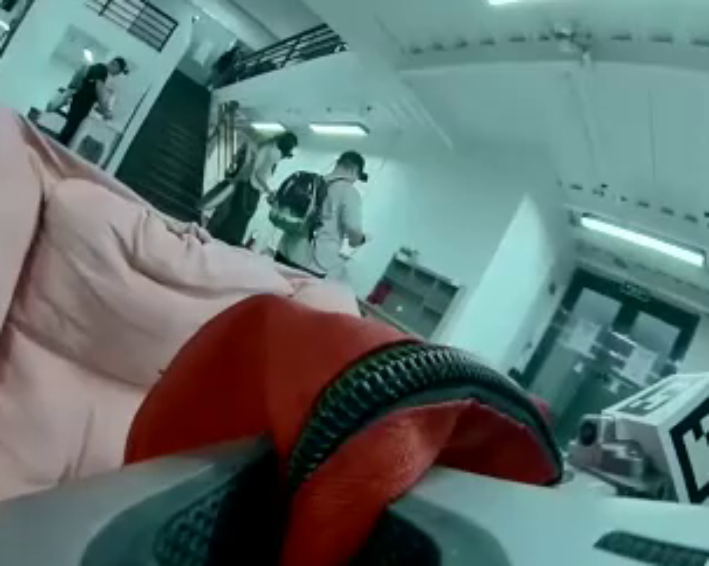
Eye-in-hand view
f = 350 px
Please compare the spot at (x=562, y=190) and the spot at (x=340, y=174) and say which is nearer to the camera.
the spot at (x=340, y=174)

If you measured from the camera, how much farther would the spot at (x=352, y=68) be than the spot at (x=31, y=12)?
2.79 meters

At what distance from the camera does the spot at (x=373, y=153) appear?
5.19 meters

Between the spot at (x=527, y=265) and the spot at (x=139, y=377), which is nearer the lens?
the spot at (x=139, y=377)

